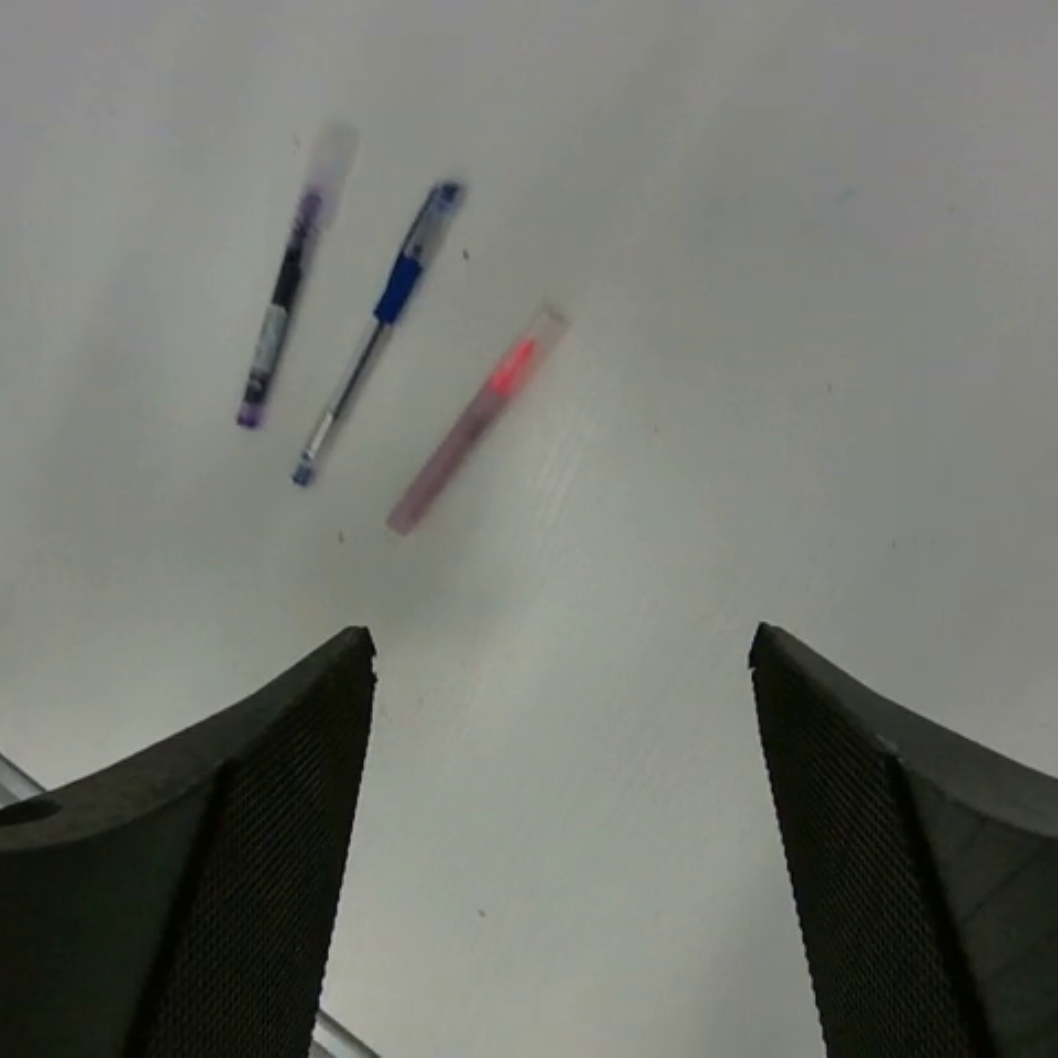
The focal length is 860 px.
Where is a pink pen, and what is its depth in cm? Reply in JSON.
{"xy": [538, 340], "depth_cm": 36.3}
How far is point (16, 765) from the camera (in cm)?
46.2
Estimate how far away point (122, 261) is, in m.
0.426
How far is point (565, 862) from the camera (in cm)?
36.9
